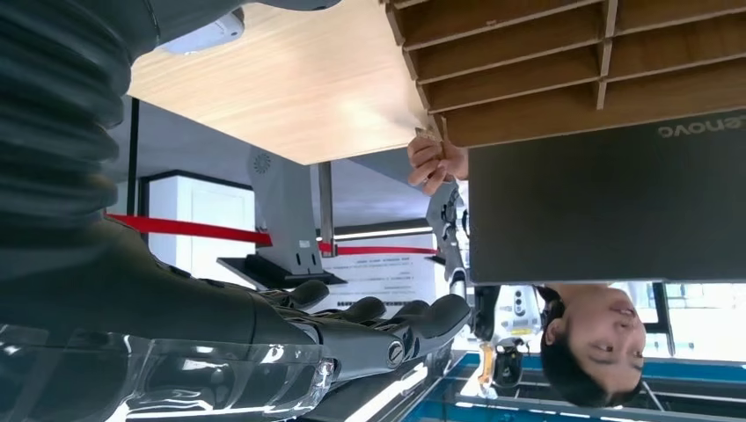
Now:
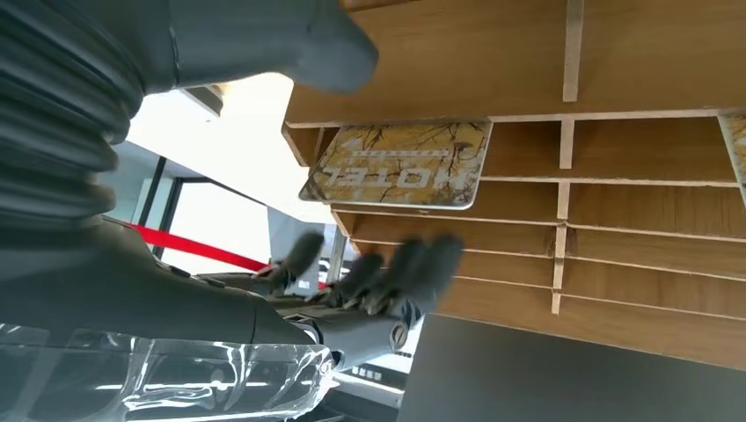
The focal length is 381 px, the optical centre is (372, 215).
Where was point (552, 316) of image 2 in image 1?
[594, 112]
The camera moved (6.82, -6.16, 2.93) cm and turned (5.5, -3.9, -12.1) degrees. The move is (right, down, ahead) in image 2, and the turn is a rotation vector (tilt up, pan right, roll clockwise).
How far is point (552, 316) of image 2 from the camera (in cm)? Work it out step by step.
Match in image 1: (594, 112)
Lens distortion: small
Corrected for the turn = (594, 112) rotated by (-5.5, 3.9, 12.1) degrees = (640, 199)
Shift in y = 199 − 316 = -117 px
Pixels from centre = 199 − 215 = -16 px
Depth = (focal length × move down − pixels from centre × move ahead) / shift = (381 × (-6.16) − (-16) × 2.93) / (-117) = (-2346.96 − (-46.88)) / (-117) = -2300.08 / (-117) = 19.7 cm
